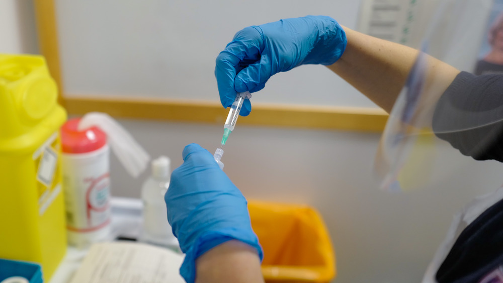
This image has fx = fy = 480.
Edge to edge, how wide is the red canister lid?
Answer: about 3.0 inches
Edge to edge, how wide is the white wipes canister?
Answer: about 3.1 inches
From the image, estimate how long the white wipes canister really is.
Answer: about 8.4 inches
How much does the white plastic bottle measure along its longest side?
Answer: about 6.0 inches
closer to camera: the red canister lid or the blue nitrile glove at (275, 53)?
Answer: the blue nitrile glove
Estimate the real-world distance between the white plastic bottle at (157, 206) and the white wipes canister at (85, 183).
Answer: about 5.1 inches
